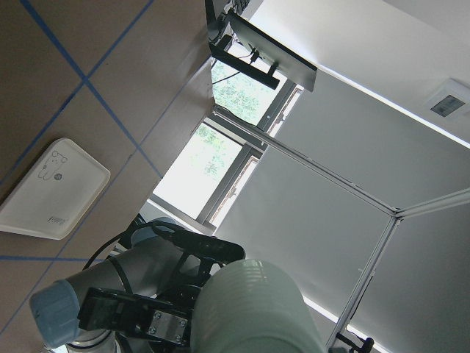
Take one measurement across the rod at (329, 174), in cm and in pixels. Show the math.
Actual size: about 90.5 cm
Edges: (213, 107), (394, 212)
Size in the image = sqrt((394 - 213)^2 + (212 - 107)^2) = 209 px
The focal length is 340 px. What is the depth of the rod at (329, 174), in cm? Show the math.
Depth = focal length * actual size / size in the image = 340 * 90.5 / 209 = 147.2 cm
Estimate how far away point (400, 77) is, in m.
2.603
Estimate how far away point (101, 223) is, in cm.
112.5
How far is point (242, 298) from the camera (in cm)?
18.7
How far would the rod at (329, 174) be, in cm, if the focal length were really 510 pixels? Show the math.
Depth = focal length * actual size / size in the image = 510 * 90.5 / 209 = 220.8 cm
